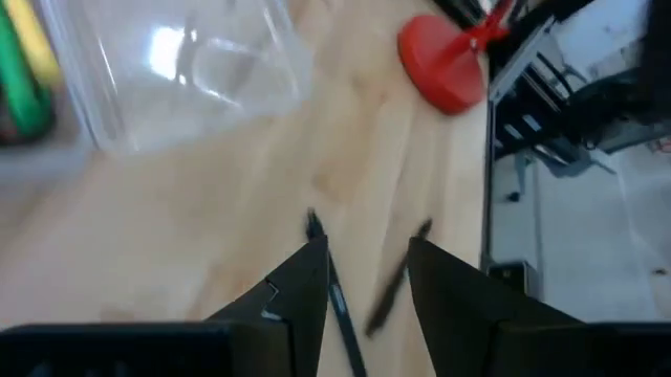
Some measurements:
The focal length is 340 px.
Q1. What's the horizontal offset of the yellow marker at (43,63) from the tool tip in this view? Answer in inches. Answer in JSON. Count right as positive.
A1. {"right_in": -6.9}

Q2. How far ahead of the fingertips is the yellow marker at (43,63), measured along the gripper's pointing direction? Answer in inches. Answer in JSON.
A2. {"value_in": 4.0}

